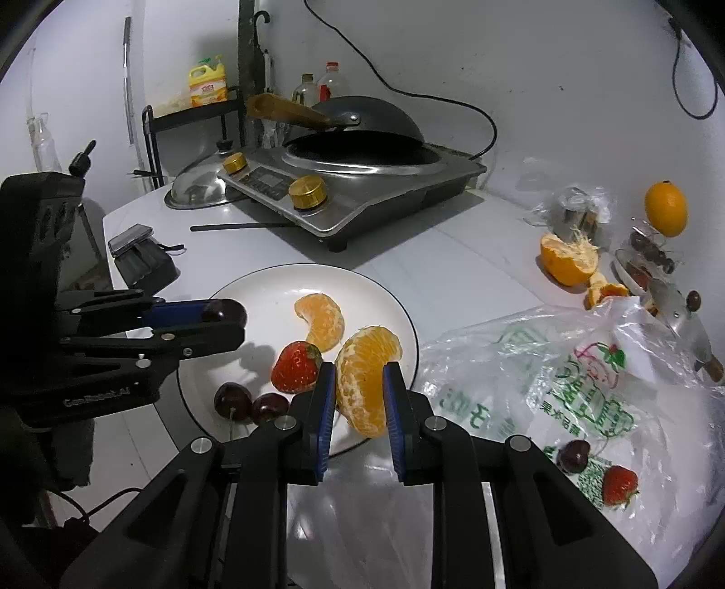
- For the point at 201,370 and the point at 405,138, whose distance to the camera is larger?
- The point at 405,138 is the more distant one.
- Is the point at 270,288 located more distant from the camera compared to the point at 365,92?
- no
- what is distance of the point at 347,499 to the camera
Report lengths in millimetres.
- I'd say 141 millimetres.
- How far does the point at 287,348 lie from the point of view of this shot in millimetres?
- The depth is 186 millimetres.
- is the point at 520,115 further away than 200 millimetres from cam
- yes
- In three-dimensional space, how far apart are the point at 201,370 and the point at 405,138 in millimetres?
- I'd say 484 millimetres.
